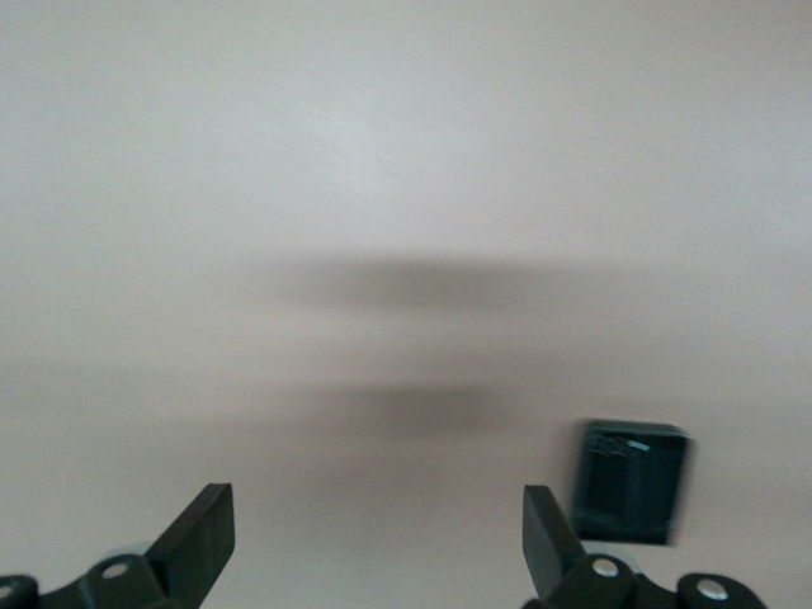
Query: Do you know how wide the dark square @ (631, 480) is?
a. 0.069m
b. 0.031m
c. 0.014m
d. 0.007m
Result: a.
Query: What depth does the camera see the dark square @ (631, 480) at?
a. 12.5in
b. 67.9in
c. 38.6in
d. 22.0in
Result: a.
